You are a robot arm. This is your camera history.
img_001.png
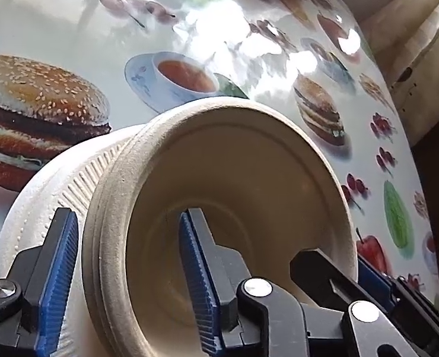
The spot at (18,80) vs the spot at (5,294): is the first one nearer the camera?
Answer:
no
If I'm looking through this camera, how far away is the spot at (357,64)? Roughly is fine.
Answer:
56 cm
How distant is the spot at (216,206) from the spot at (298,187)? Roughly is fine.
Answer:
4 cm
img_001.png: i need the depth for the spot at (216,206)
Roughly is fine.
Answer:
19 cm
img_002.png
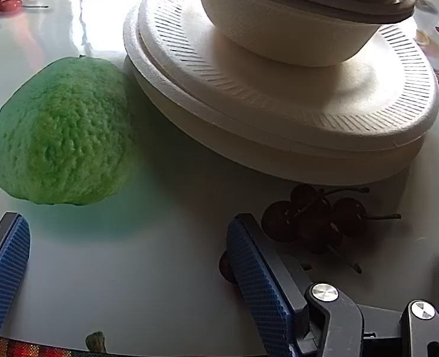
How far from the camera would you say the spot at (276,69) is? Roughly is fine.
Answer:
17 cm
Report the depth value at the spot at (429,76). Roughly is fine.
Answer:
18 cm
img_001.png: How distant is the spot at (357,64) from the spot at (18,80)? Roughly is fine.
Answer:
54 cm
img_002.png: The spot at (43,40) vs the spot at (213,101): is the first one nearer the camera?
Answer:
no
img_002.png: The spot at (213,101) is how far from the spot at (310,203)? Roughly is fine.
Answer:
6 cm
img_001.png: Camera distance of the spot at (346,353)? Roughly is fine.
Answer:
7 cm
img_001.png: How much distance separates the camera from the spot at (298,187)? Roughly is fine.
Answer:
19 cm
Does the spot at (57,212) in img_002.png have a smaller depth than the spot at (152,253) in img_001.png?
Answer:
yes
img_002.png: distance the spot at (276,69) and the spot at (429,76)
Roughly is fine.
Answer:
10 cm
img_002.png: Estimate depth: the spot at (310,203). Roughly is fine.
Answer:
15 cm
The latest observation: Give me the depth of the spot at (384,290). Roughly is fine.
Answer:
13 cm
